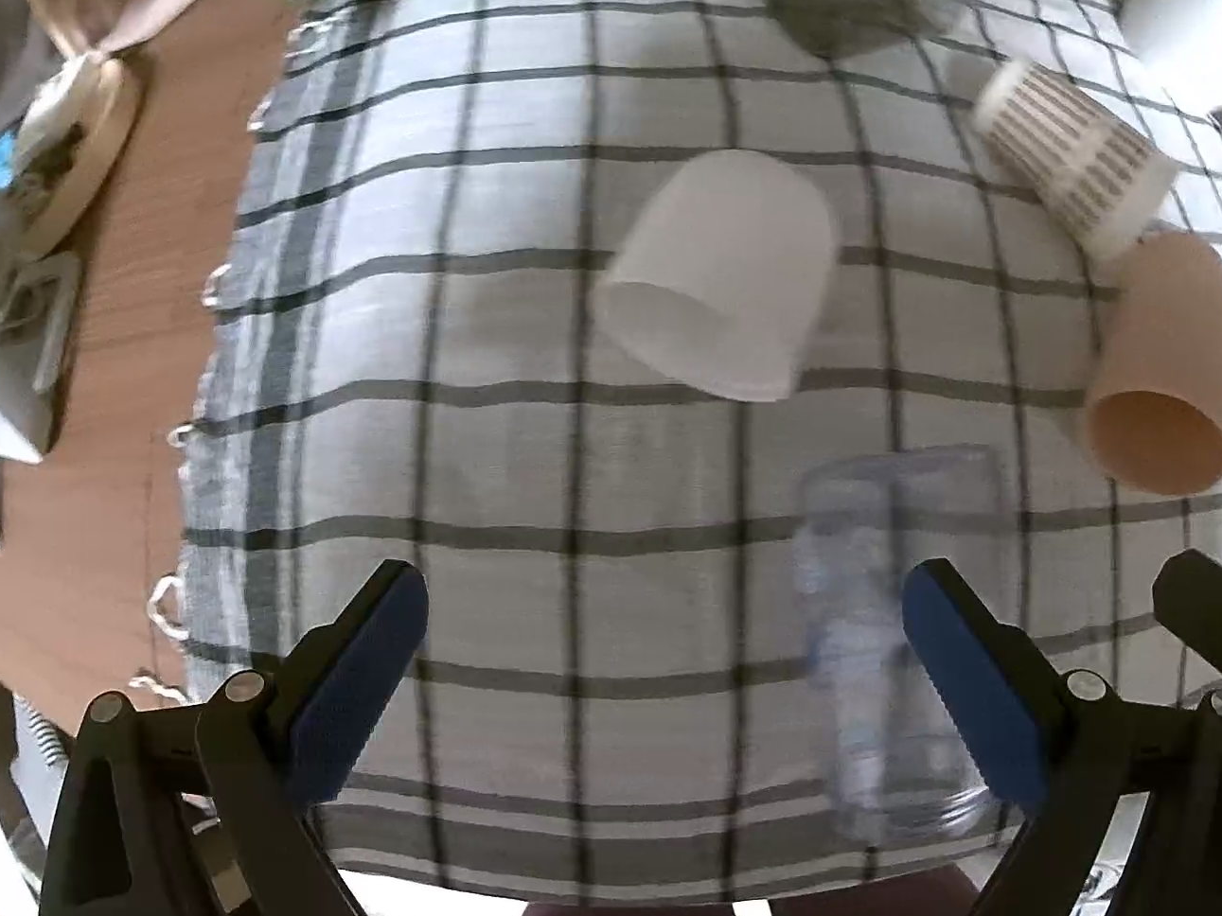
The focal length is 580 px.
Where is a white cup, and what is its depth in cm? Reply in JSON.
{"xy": [719, 278], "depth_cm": 15.5}
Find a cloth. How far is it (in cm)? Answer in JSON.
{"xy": [521, 325], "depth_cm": 21.8}
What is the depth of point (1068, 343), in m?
0.22
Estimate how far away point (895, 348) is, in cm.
21.7
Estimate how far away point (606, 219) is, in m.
0.23
